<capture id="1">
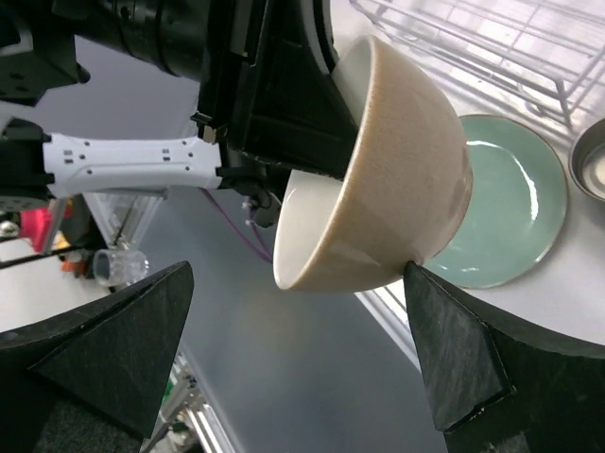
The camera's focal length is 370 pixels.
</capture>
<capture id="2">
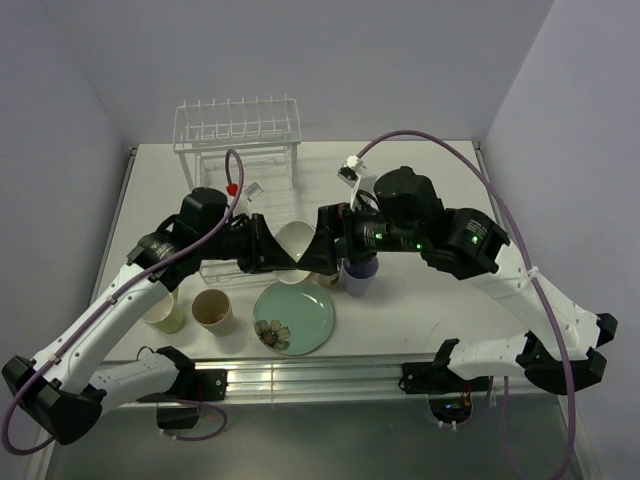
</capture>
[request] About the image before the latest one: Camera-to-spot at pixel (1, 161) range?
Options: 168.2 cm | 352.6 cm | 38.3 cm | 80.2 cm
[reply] 38.3 cm
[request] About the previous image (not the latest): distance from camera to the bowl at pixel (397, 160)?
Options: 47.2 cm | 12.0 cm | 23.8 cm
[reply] 12.0 cm
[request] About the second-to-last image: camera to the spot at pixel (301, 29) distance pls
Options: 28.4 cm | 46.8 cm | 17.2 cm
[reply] 17.2 cm
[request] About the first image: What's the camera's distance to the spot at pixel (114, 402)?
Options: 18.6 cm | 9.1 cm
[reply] 9.1 cm
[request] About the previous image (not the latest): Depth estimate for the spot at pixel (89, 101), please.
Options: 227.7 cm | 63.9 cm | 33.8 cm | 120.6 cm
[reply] 63.9 cm
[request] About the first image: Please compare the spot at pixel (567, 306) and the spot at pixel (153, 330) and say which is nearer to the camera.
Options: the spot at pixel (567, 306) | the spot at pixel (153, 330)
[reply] the spot at pixel (153, 330)
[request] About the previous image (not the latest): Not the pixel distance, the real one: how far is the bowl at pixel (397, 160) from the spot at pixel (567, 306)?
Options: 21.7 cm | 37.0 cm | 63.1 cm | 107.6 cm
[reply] 37.0 cm
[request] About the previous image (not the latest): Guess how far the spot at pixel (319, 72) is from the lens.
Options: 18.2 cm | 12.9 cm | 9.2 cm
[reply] 18.2 cm
